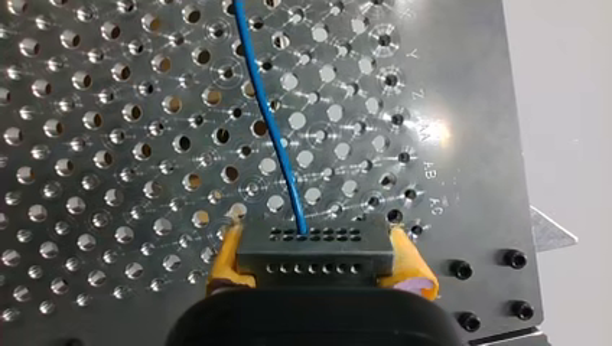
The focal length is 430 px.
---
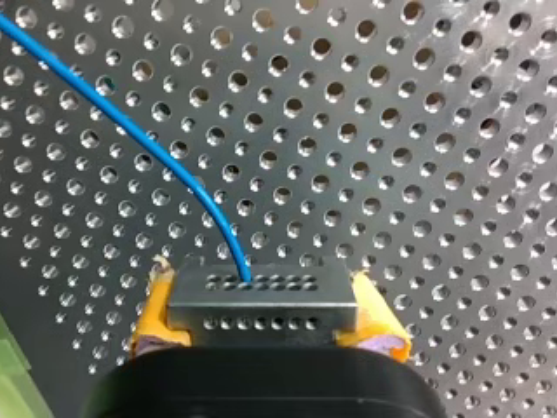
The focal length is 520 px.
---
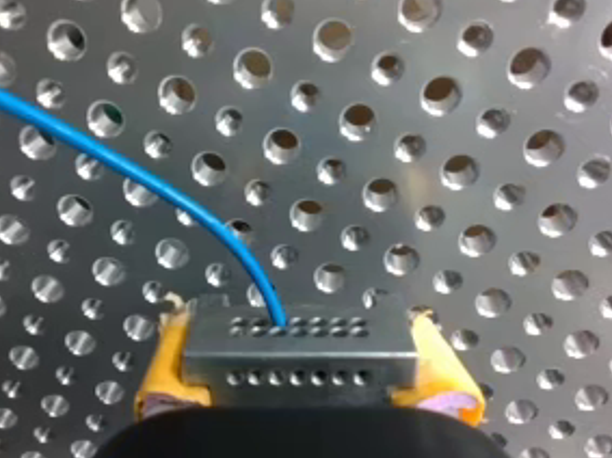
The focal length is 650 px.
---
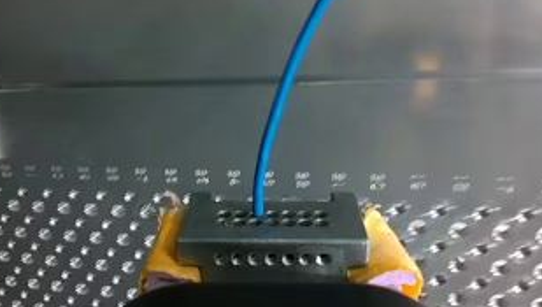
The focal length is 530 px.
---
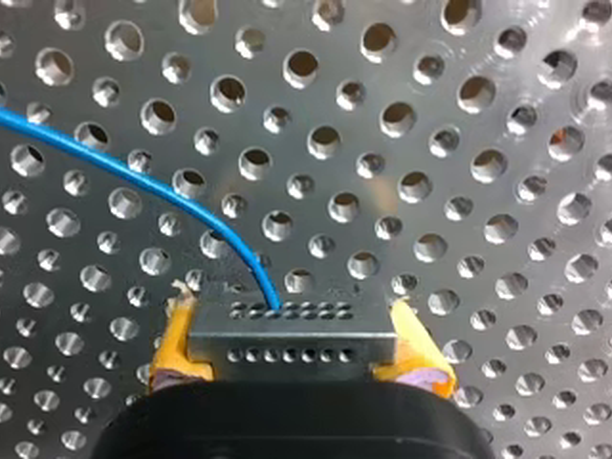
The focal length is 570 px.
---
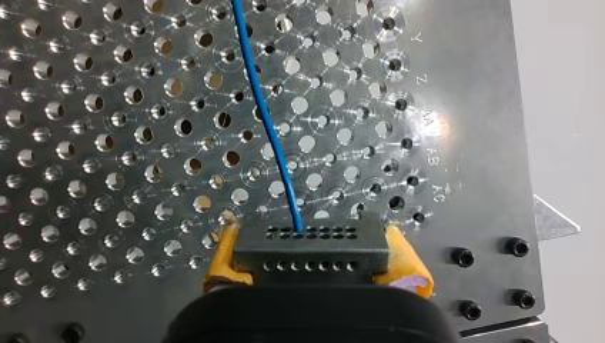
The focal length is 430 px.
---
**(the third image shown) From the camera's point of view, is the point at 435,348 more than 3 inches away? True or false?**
True.

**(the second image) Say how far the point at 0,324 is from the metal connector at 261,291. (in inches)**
10.3

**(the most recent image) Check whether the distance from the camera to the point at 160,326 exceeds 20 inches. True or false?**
False.

